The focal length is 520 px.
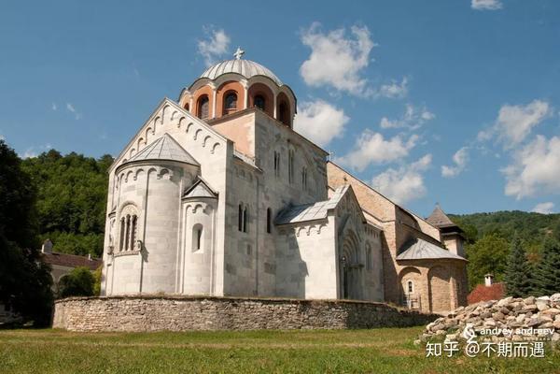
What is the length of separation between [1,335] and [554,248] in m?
37.8

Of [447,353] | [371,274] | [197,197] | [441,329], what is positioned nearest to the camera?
[447,353]

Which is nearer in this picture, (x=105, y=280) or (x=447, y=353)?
(x=447, y=353)

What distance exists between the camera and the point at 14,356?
1177 centimetres

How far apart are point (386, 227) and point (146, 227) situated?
62.7 feet

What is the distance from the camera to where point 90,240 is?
246 ft

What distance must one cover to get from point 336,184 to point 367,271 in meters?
10.6

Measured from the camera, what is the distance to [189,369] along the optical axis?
9.80 meters

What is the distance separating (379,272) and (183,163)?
16.6m

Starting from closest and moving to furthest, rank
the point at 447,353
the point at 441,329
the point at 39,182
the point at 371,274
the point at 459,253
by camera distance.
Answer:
the point at 447,353 < the point at 441,329 < the point at 371,274 < the point at 459,253 < the point at 39,182

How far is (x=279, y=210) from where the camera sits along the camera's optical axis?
2948 cm

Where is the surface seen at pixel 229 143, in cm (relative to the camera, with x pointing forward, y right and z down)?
(2608, -253, -216)

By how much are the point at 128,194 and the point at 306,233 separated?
9363mm

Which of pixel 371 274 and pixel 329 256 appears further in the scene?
pixel 371 274

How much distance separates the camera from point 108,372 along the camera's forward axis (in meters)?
9.39

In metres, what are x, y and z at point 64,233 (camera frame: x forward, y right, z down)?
(75.50, -31.00, 6.66)

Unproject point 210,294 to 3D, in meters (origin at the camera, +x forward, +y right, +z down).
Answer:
(23.84, -3.16, 4.91)

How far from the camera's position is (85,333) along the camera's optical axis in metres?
20.3

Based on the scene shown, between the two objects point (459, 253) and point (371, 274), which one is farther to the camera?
point (459, 253)

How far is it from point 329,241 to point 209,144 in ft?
26.1

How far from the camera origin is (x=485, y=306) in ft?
49.5

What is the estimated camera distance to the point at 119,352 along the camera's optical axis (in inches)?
499

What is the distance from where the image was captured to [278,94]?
32312mm
